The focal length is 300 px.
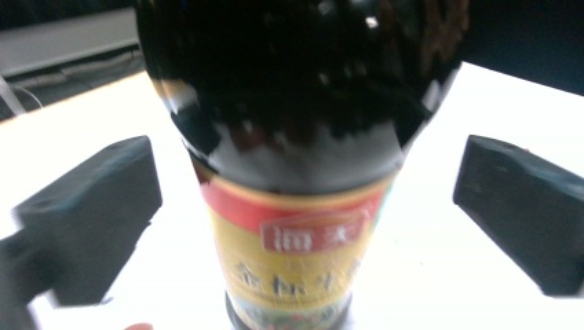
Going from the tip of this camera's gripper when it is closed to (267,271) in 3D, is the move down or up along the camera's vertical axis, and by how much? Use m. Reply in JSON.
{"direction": "down", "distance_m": 0.034}

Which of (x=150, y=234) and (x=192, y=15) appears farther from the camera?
(x=150, y=234)

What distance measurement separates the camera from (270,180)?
6.2 centimetres

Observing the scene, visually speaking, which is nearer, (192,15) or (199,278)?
(192,15)

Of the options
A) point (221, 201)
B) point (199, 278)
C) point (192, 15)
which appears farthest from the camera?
point (199, 278)

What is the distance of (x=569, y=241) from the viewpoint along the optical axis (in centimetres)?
6.1

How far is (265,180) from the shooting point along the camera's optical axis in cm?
6.3

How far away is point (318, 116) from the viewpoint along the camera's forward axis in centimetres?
5.3

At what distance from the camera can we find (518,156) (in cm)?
7.3

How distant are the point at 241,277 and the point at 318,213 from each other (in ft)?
0.130

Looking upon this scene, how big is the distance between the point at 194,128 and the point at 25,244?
0.036 meters

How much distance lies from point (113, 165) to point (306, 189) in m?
0.045

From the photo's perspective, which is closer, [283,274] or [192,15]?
[192,15]

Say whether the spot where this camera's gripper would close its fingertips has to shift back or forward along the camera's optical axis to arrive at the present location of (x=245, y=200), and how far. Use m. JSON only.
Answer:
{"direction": "back", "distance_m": 0.040}

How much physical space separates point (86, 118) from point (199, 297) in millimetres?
261

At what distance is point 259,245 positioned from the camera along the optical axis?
3.02 inches

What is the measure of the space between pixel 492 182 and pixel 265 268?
0.065m

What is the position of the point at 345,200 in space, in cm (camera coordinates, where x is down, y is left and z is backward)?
(0.8, -1.2, -6.7)

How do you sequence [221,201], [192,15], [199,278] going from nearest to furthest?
[192,15], [221,201], [199,278]

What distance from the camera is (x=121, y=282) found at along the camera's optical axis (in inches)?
7.41

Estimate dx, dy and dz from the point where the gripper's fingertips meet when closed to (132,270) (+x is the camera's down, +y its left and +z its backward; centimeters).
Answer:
(7.5, 11.1, -9.1)

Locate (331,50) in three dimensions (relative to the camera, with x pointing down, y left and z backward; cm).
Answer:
(-1.9, -0.6, -4.9)

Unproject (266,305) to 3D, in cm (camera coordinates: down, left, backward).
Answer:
(4.6, 0.8, -9.7)

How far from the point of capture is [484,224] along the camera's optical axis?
0.081 m

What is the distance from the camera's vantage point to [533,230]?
68mm

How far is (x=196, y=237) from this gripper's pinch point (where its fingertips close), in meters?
0.178
